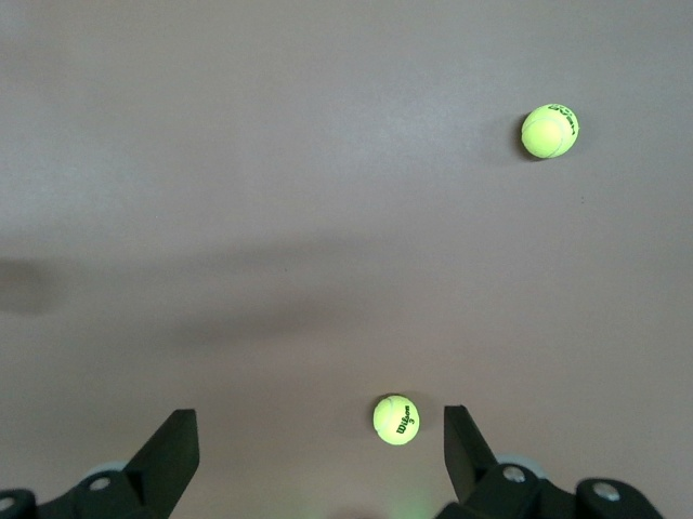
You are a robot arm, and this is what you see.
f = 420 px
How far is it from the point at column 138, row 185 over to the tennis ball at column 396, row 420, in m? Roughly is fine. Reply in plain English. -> 0.50 meters or so.
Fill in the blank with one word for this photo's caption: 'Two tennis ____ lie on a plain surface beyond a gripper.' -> balls
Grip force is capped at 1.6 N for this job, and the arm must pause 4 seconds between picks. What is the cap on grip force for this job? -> 1.6 N
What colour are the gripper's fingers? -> black
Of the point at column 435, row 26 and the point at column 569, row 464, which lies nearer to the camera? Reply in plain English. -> The point at column 435, row 26 is in front.
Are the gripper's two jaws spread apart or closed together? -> spread apart
